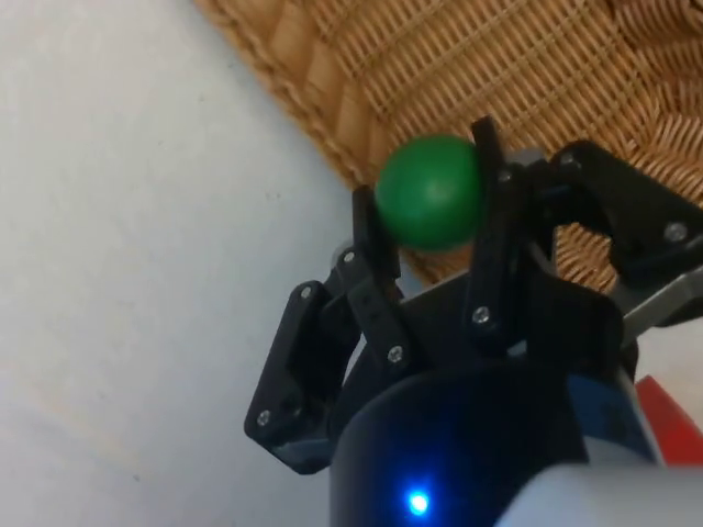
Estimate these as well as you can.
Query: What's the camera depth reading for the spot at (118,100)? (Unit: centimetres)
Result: About 36.3cm.
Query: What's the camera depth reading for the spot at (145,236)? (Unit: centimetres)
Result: About 39.8cm.
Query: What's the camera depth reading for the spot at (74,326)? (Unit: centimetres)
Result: About 42.1cm.
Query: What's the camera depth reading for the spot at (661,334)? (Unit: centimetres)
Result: About 43.7cm.
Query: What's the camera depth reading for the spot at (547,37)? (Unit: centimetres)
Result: About 34.9cm.
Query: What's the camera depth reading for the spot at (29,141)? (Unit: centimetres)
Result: About 37.0cm.
